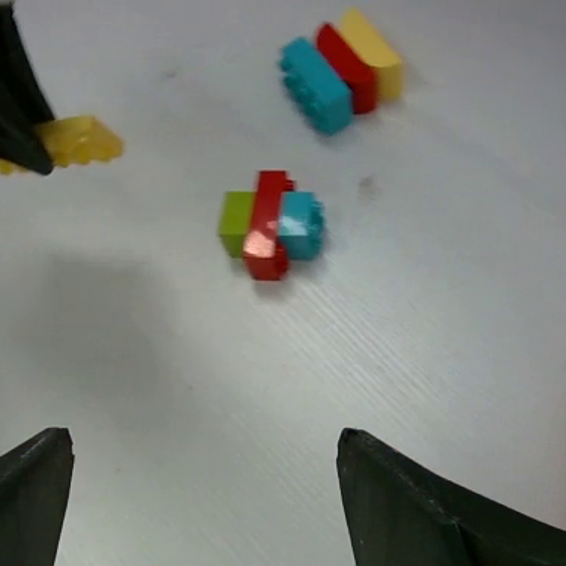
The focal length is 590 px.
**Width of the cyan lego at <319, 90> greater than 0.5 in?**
Yes

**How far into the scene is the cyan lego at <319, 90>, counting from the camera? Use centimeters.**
38.7 cm

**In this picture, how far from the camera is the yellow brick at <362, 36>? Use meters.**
0.392 m

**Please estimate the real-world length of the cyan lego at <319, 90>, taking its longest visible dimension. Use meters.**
0.070 m

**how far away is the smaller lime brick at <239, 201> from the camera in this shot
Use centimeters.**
37.5 cm

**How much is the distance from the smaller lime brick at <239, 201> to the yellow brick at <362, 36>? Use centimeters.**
14.4 cm

